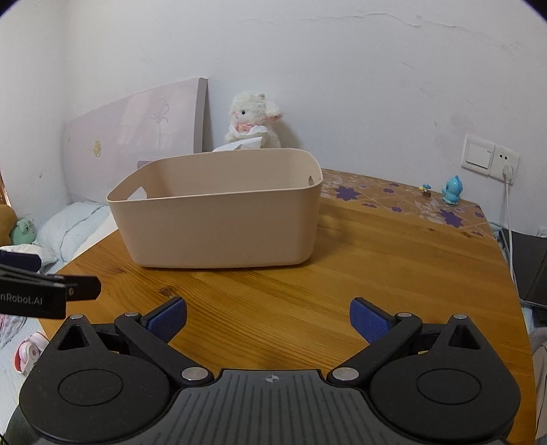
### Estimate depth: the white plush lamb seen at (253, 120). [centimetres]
Around 62.5 centimetres.

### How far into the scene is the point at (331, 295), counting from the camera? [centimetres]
Depth: 30.5 centimetres.

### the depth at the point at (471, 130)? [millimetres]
Roughly 451 millimetres from the viewpoint.

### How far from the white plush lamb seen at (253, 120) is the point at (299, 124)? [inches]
Around 5.6 inches, point to point.

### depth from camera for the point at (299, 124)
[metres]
0.680 metres or so.

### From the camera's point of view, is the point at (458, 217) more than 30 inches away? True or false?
false

